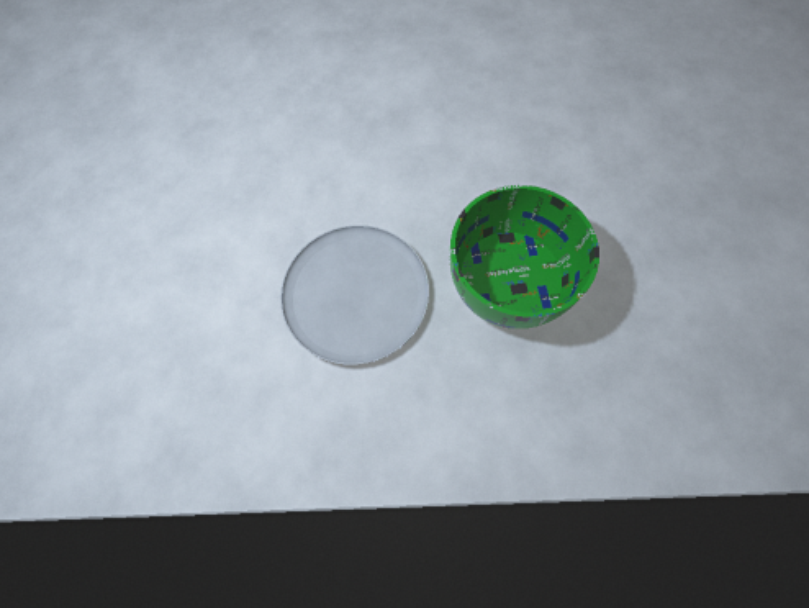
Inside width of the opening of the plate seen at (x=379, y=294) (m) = 0.155
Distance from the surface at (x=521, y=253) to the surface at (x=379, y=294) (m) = 0.162
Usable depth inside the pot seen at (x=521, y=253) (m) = 0.069
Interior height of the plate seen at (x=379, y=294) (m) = 0.010
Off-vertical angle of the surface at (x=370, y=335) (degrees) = 90
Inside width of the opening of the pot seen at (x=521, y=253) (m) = 0.129
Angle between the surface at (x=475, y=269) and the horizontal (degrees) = 0
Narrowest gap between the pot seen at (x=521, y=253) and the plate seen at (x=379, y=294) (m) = 0.026
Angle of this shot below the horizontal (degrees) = 70
